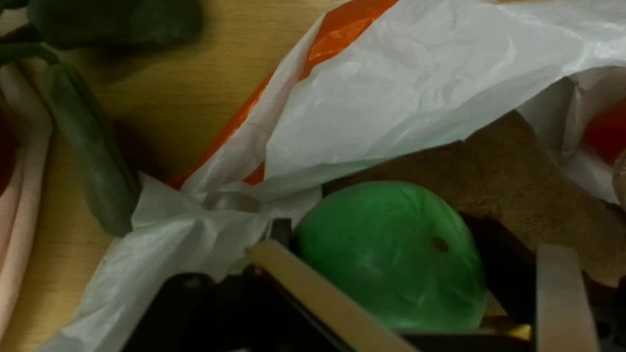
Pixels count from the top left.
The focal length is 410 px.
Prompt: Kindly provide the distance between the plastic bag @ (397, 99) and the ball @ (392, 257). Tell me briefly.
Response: Estimated: 6.7 centimeters.

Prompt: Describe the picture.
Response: A gripper is over a round green object by a white and orange plastic bag, with a brown item behind it and dark green objects on a wooden surface at the left.

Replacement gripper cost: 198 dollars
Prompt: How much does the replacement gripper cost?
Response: 198 dollars

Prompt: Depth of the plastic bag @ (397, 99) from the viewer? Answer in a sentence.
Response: It's 16.3 centimeters away.

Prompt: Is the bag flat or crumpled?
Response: The bag is crumpled.

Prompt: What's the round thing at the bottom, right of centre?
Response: A green ball-like object

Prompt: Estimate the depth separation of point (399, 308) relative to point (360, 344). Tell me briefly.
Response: 4.1 centimeters.

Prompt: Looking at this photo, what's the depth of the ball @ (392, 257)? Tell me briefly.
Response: 12.6 centimeters.

